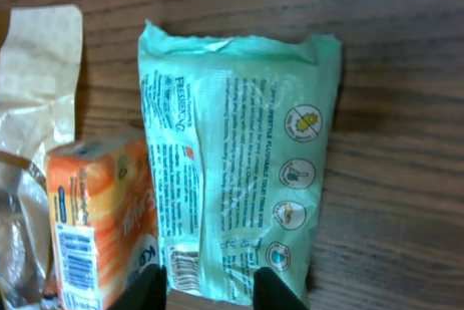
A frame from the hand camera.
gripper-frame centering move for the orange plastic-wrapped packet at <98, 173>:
left 40 millimeters, then up 20 millimeters
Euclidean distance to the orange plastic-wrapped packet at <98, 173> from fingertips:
55 millimeters
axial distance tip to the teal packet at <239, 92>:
40 millimeters
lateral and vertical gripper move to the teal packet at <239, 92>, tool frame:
right 9 millimeters, then up 47 millimeters
